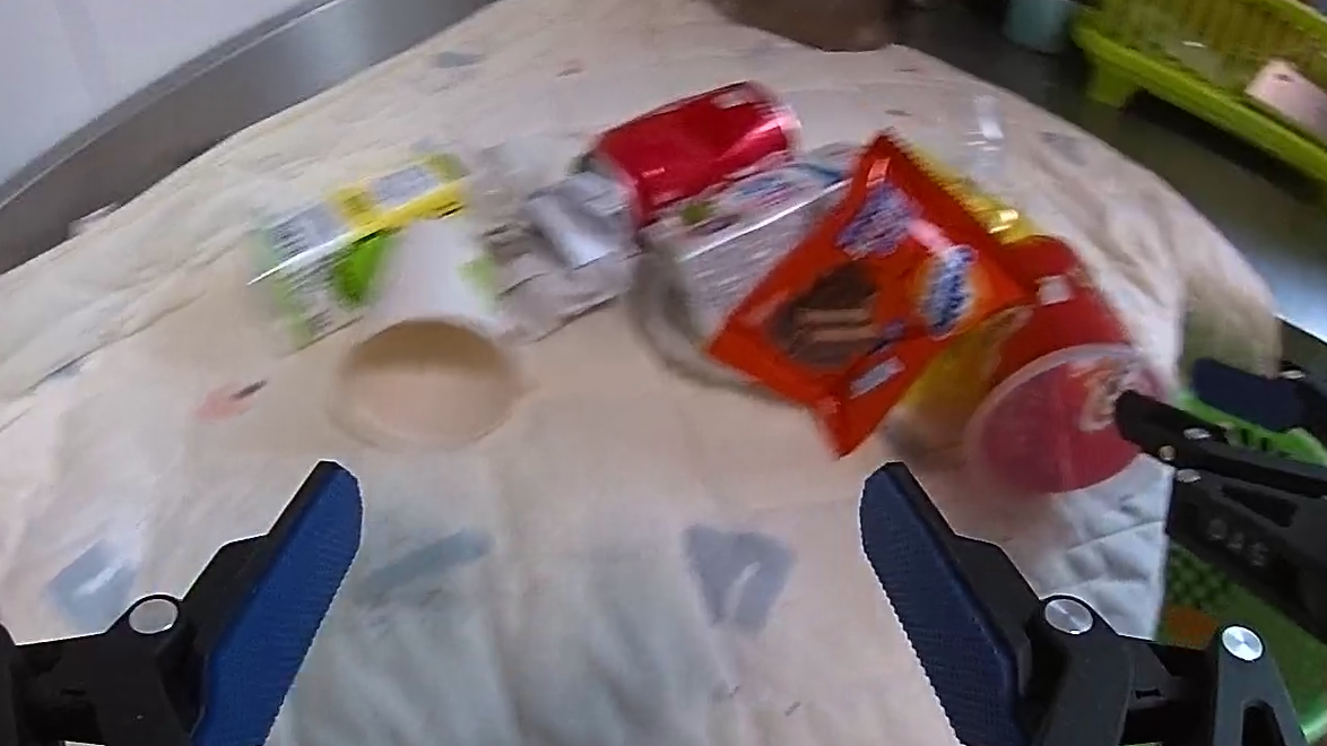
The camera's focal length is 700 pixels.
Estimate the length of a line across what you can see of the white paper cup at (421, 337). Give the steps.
Real size: about 6.2 cm
Endpoints: (344, 356), (504, 317)
Apparent size = sqrt((504 - 344)^2 + (356 - 317)^2) = 165 px
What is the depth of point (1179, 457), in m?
0.154
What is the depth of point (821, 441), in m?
0.274
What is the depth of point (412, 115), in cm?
45.2
